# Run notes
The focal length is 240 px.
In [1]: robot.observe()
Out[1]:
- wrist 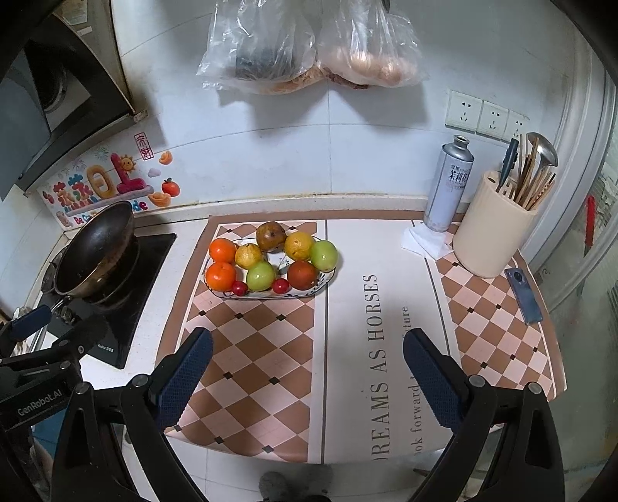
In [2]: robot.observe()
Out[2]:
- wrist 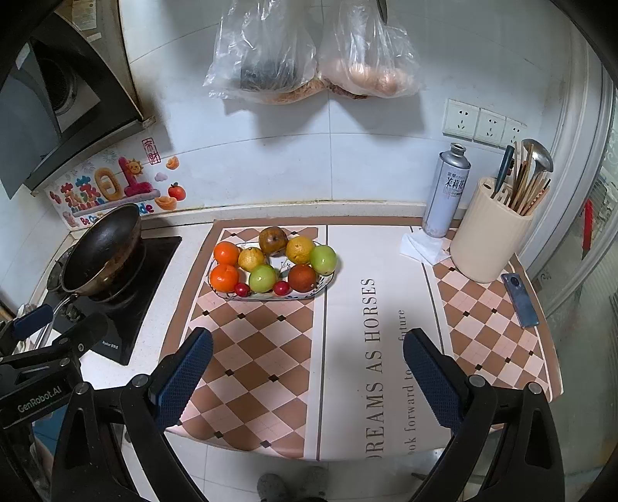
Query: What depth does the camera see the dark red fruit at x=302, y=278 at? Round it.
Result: ~44 cm
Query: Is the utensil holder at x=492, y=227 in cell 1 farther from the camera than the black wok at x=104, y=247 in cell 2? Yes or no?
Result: No
